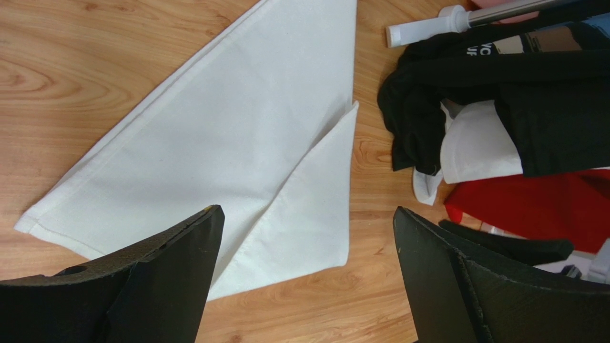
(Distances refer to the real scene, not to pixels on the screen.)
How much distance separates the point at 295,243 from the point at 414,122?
25.2 centimetres

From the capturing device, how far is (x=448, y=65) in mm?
402

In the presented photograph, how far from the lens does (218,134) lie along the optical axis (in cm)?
32.0

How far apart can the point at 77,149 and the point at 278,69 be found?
210 mm

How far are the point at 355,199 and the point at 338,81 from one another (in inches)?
6.80

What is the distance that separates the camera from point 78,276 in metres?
0.066

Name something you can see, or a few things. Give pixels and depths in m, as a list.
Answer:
- napkin [306, 214]: 0.407 m

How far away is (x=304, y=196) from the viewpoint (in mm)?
400

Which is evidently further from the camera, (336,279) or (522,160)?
(336,279)

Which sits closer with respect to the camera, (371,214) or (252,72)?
(252,72)

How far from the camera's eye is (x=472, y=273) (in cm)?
7.8

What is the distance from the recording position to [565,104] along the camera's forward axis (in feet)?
1.010

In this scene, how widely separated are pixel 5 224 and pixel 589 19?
0.661 metres

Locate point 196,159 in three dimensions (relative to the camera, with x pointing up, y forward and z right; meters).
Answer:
(0.015, 0.310, -0.113)

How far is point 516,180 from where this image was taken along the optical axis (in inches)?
22.87

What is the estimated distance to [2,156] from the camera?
22.4cm

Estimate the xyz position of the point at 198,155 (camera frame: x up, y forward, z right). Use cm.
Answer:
(1.9, 31.0, -11.1)
